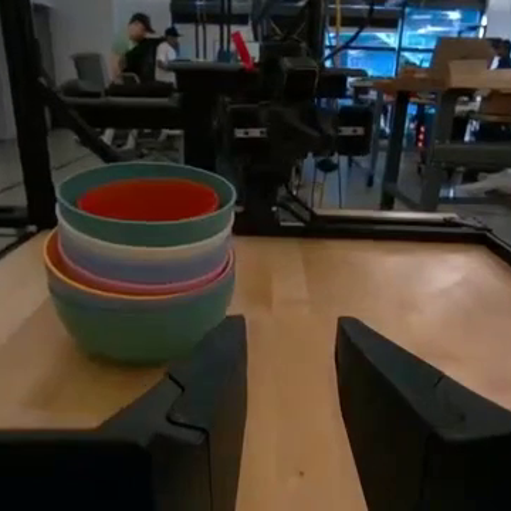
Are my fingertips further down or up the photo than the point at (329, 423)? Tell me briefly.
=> The fingertips are further up in the photo.
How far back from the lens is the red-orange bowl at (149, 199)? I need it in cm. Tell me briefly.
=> Maybe 44.9 centimeters.
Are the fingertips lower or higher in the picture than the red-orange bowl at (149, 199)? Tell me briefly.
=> In the picture, the fingertips appear lower than the red-orange bowl at (149, 199).
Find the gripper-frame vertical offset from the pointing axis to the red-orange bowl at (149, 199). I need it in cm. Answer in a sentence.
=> The gripper should go 4.8 centimeters down.
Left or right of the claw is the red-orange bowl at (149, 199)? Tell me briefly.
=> Left, I think.
